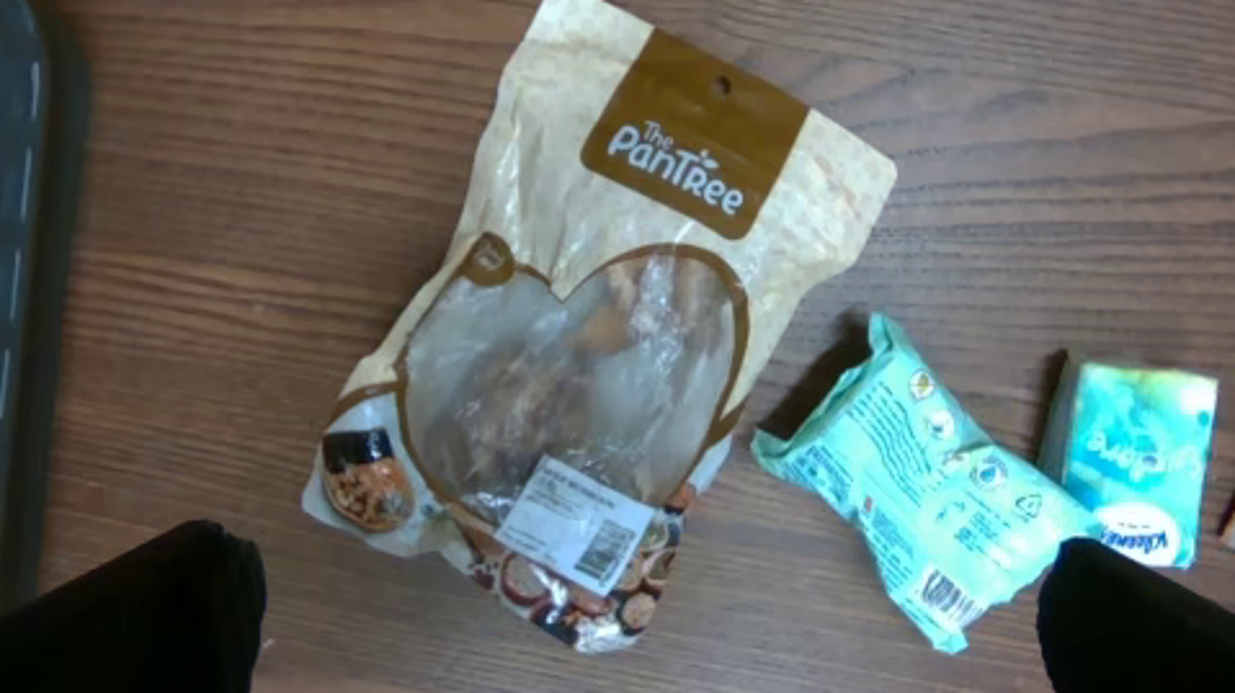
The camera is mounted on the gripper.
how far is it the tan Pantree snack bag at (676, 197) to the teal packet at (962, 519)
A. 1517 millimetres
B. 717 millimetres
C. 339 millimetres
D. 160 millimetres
D.
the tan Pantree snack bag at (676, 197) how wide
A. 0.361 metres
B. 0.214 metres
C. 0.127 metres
C.
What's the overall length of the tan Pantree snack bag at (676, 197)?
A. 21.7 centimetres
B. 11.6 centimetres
A.
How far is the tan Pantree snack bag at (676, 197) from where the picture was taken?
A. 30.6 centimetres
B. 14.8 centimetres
A.
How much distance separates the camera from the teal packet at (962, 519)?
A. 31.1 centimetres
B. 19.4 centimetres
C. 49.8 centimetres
A.
